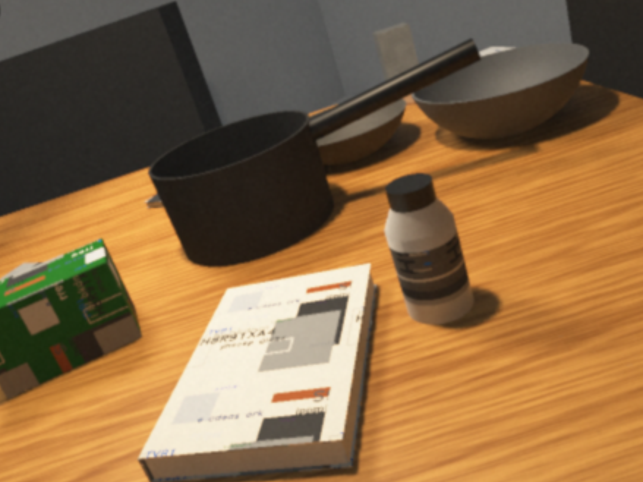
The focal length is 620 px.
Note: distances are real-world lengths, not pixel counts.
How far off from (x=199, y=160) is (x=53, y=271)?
9.34 inches

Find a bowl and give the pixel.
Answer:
(500,79)

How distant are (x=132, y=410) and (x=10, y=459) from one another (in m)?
0.086

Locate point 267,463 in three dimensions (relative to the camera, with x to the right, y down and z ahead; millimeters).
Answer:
(-29, 118, 337)

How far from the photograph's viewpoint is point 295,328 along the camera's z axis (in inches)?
16.51

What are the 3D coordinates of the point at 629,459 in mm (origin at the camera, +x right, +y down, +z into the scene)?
(135, 95, 285)

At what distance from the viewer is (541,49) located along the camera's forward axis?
0.723m

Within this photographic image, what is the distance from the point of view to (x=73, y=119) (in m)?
1.911

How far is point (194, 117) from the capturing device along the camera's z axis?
1957 millimetres

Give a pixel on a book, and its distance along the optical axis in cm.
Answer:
[270, 383], 37.5 cm

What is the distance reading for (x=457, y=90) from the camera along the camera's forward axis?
757 millimetres

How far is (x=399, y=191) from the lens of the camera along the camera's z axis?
0.385 metres

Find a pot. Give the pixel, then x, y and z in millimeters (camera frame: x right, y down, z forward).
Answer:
[276,179], at (-41, -56, 556)

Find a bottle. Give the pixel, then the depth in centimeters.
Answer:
(426, 251), 38.7 centimeters

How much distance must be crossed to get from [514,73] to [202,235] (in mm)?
430

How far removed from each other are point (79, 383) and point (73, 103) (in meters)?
1.625

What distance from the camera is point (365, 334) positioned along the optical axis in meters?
0.416

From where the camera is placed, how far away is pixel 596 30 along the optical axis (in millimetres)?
955
